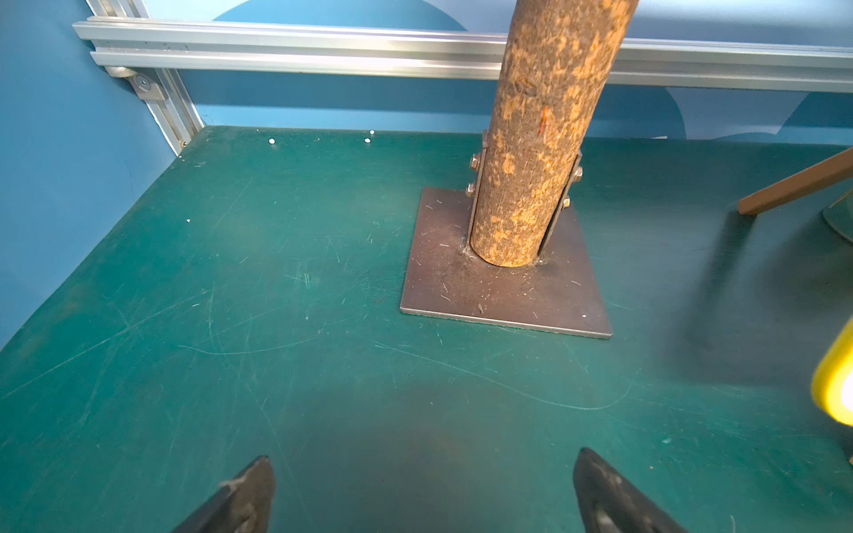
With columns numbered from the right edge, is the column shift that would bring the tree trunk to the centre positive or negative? positive
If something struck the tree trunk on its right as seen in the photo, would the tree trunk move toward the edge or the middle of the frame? the middle
